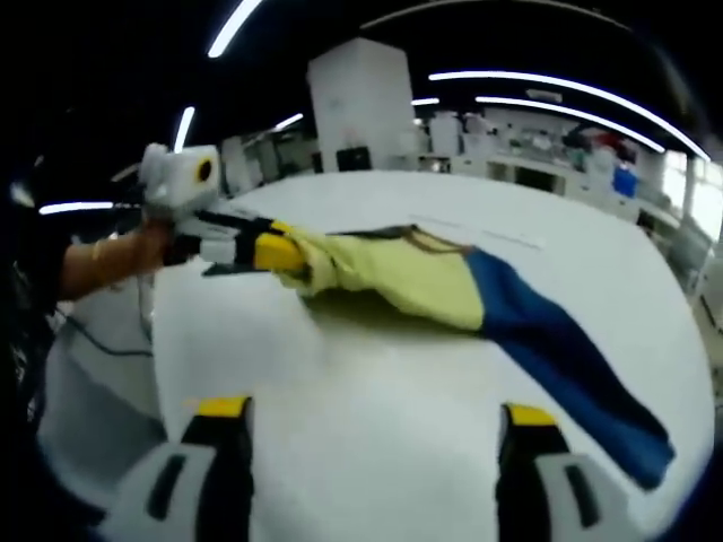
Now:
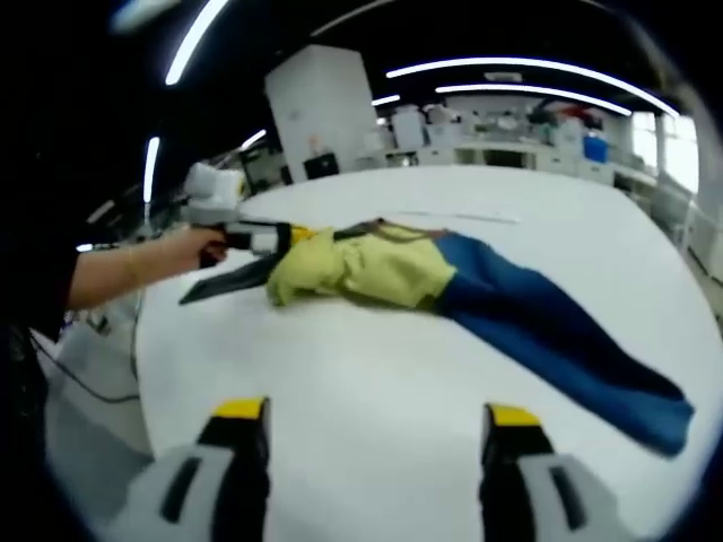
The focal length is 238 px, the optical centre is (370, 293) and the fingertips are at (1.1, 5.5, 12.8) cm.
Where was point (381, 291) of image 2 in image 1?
[409, 301]
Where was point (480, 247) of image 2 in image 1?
[506, 270]
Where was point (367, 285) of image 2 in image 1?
[396, 291]
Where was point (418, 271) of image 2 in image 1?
[447, 286]
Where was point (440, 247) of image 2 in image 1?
[468, 264]
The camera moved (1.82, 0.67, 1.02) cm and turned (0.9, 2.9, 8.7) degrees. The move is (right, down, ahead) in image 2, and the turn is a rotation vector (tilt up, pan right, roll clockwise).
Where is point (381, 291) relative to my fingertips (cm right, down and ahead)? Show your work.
Match in image 1: (409, 301)
Lens distortion: small
With the camera's turn undone = (409, 301) rotated by (-0.9, -2.9, -8.7) degrees = (398, 300)
Disparity in x = 398 - 381 = 17 px
Pixels from centre = 398 - 370 = 28 px
Depth = (focal length · move right - pixels from centre · move ahead) / disparity = (238 · 1.82 - 28 · 1.02) / 17 = (433.16 - 28.56) / 17 = 404.6 / 17 = 23.8 cm
Right of the camera = (x - centre x) · depth / focal length = (381 - 370) · 23.8 / 238 = 1.1 cm
Down from the camera = (y - centre y) · depth / focal length = (291 - 293) · 23.8 / 238 = -0.2 cm
Offset = (right, down, depth) - fingertips = (1.1, -0.2, 23.8) - (1.1, 5.5, 12.8) = (0.0, -5.7, 11.0) cm
Would the fingertips close on that exact spot? no
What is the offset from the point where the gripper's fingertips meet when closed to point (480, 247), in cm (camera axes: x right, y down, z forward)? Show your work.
Match in image 1: (506, 270)
Lens distortion: too large to triangulate
Estimated depth ≈ 26.3 cm
Right of the camera ≈ 13.3 cm
Down from the camera ≈ -5.5 cm
Offset = (right, down, depth) - fingertips = (13.3, -5.5, 26.3) - (1.1, 5.5, 12.8) = (12.2, -11.0, 13.5) cm
Would the fingertips close on that exact spot? no
